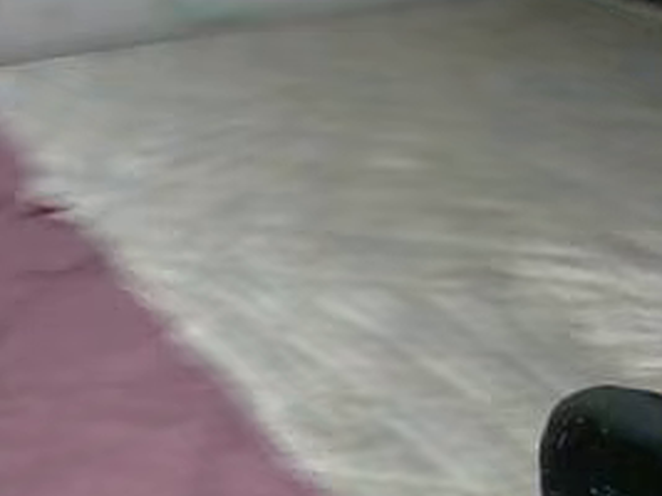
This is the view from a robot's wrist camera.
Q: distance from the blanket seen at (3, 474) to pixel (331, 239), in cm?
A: 47.4 cm
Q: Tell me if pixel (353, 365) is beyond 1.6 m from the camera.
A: no
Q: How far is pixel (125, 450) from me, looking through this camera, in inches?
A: 26.5 in
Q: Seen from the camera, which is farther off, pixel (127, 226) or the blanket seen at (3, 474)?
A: pixel (127, 226)
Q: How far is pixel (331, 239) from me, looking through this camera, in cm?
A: 103.5 cm
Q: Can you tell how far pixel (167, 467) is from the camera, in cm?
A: 65.9 cm
